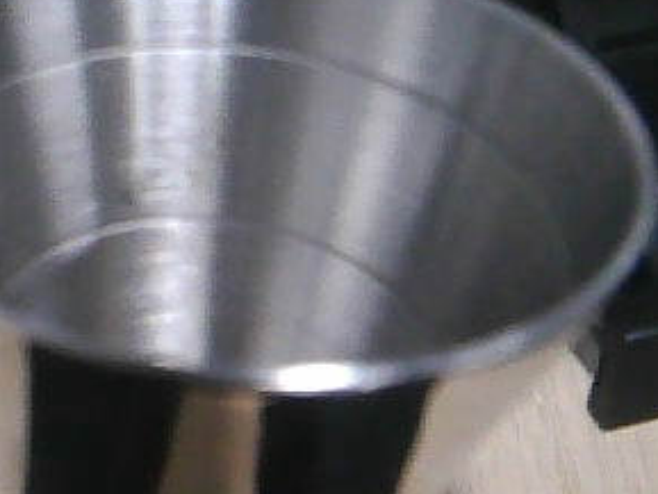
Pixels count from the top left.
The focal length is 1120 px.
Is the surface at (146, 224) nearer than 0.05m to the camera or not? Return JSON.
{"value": false}
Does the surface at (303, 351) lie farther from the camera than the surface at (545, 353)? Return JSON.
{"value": true}
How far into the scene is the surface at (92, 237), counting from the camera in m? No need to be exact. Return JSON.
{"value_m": 0.12}
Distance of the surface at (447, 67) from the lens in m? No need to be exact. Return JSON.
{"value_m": 0.11}
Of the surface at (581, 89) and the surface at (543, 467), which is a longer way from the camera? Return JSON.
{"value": "surface at (543, 467)"}
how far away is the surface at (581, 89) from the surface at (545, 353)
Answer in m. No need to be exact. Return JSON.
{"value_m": 0.03}
